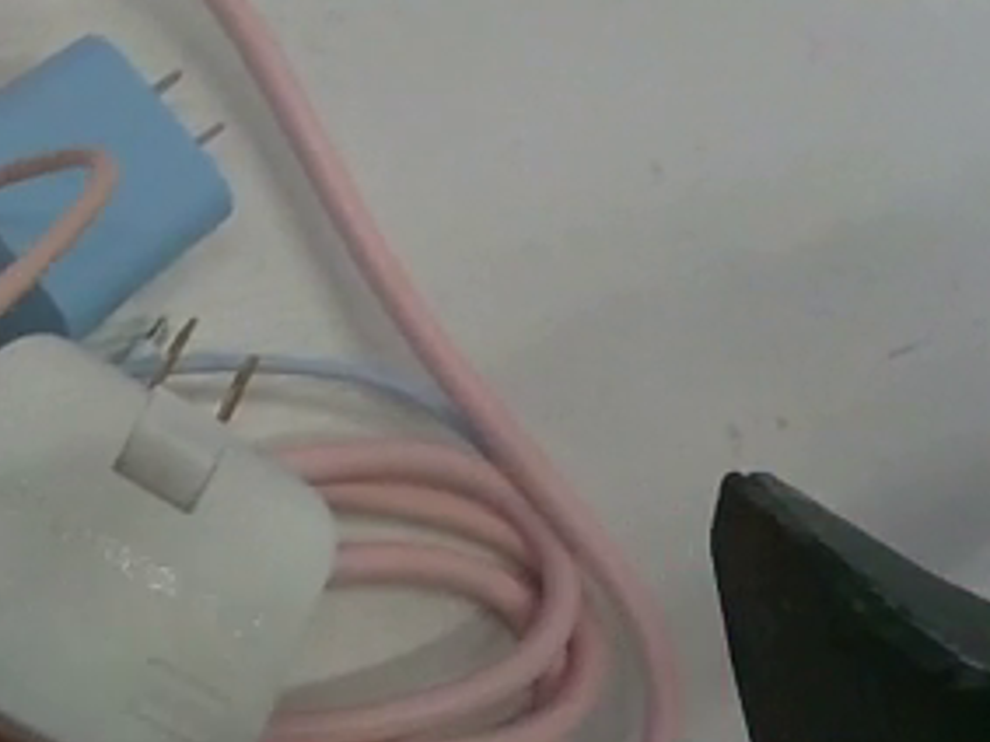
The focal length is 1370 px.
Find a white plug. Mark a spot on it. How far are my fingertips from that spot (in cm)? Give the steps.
Where the fingertips would meet: pixel (331, 499), depth ≈ 14.8 cm
White plug: pixel (141, 561), depth ≈ 20.7 cm
Forward = object depth − fingertip depth = 20.7 − 14.8 = 5.9 cm
Right of the fingertips ≈ -3.2 cm
Down from the fingertips ≈ 1.9 cm
Straight-line distance = √(forward² + right² + down²) = √(5.9² + (-3.2)² + 1.9²) = 7.0 cm
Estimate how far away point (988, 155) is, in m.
0.39
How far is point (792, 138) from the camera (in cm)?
35.0
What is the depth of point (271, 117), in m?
0.28
